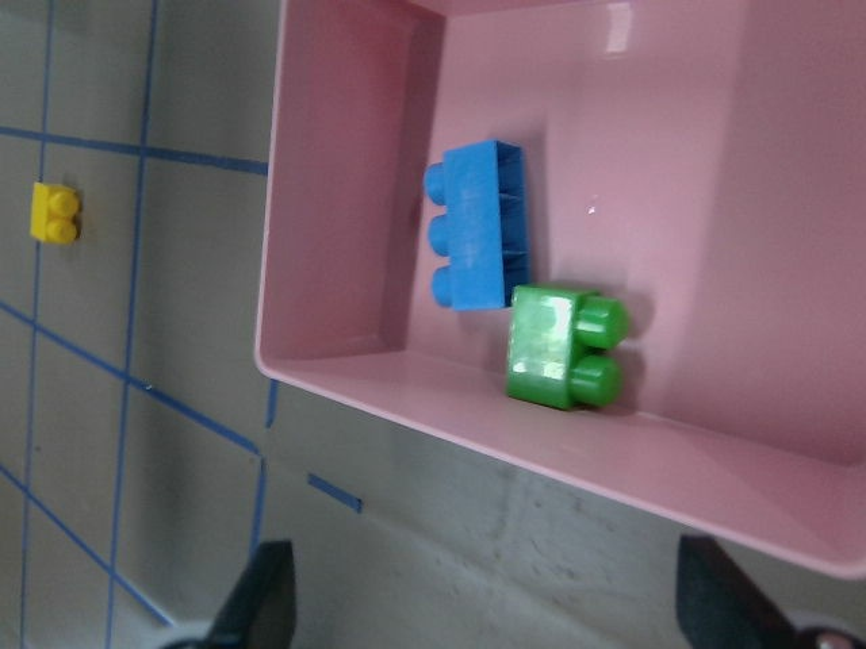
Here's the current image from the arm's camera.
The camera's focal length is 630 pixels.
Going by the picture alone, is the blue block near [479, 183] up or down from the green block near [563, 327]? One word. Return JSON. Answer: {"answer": "up"}
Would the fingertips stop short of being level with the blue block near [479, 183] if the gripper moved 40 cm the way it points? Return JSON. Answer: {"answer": false}
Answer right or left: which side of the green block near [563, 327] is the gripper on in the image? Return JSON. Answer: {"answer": "left"}
